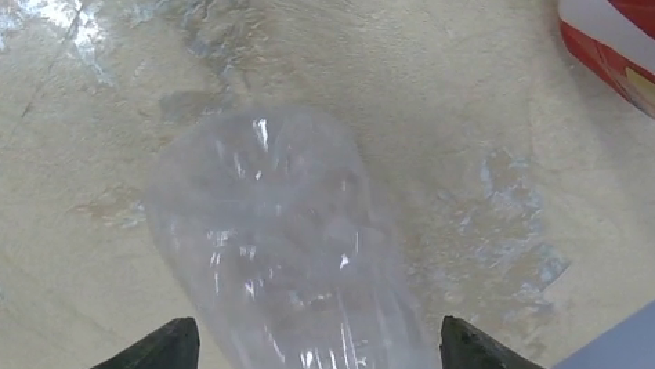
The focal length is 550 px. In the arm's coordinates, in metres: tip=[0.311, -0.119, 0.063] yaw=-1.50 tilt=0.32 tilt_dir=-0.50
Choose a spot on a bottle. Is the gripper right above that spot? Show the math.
Bottle: at (271, 223)
Where the gripper would land: (292, 229)
Error right in the image ≈ -0.007 m
Error up in the image ≈ 0.003 m
Image right, in the arm's axes = (cos(yaw), sin(yaw)) = (cos(-1.50), sin(-1.50)) = (0.071, -0.997)
Image up, in the arm's axes = (-sin(yaw), cos(yaw)) = (0.997, 0.071)
Move = error right × image right + error up × image up = -0.007 × (0.071, -0.997) + 0.003 × (0.997, 0.071) = (0.002, 0.007) m
Goal = tip + move = (0.311, -0.119) + (0.002, 0.007) = (0.313, -0.112) m
Distance to move = √(0.002² + 0.007²) = 0.007 m
Lined up (within 0.02 m)? 0.007 < 0.02, so yes
